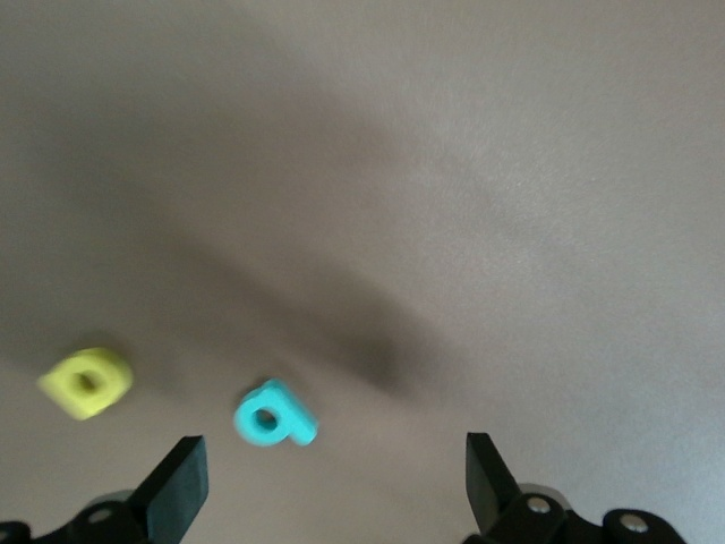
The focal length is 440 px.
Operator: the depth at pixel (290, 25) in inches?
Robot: 5.8in.
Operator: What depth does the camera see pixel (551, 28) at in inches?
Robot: 6.0in.
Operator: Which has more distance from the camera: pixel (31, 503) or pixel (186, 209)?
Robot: Pixel (31, 503).
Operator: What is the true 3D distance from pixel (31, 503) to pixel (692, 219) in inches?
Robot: 12.3in.
